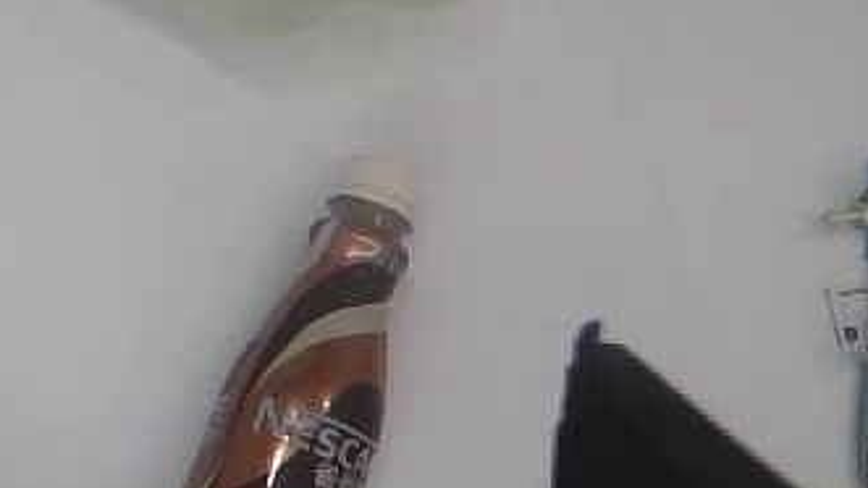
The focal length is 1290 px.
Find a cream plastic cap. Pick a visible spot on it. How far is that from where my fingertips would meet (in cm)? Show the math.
Where the fingertips would meet: at (274, 438), depth: about 12.0 cm
Cream plastic cap: at (371, 179), depth: about 46.5 cm
Ahead = object depth - fingertip depth = 46.5 - 12.0 = 34.5 cm
Right of the fingertips: about 4.1 cm
Down from the fingertips: about -0.2 cm
Total distance = sqrt(ahead^2 + right^2 + down^2) = sqrt(34.5^2 + 4.1^2 + (-0.2)^2) = 34.7 cm
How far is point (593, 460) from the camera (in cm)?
10.8
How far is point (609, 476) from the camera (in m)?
0.105
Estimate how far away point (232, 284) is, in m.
0.491
